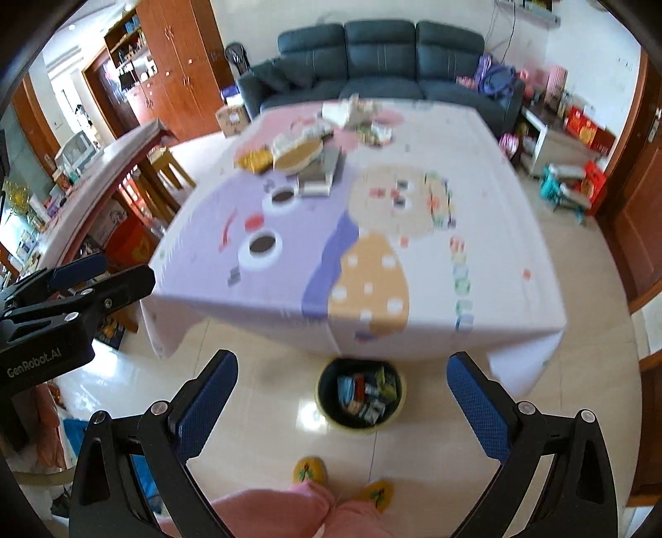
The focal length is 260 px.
Operator: Figure out whether the surface at (381, 305) or the surface at (301, 190) is nearer the camera.
Robot: the surface at (381, 305)
Operator: From where this photo was taken, how far away is the surface at (454, 278)?
Robot: Around 11.3 inches.
Operator: Point to the trash bin.
Robot: (359, 397)
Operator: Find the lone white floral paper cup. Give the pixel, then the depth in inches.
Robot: I don't see any lone white floral paper cup in this image.
